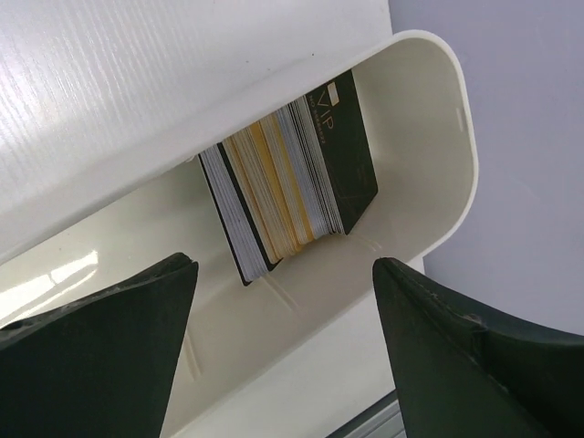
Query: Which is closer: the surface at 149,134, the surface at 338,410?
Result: the surface at 149,134
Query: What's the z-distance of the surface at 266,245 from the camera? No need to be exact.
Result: 8in
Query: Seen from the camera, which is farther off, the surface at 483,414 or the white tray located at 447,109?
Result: the white tray located at 447,109
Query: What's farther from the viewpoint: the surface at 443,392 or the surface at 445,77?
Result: the surface at 445,77
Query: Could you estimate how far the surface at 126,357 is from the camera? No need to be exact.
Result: 3in
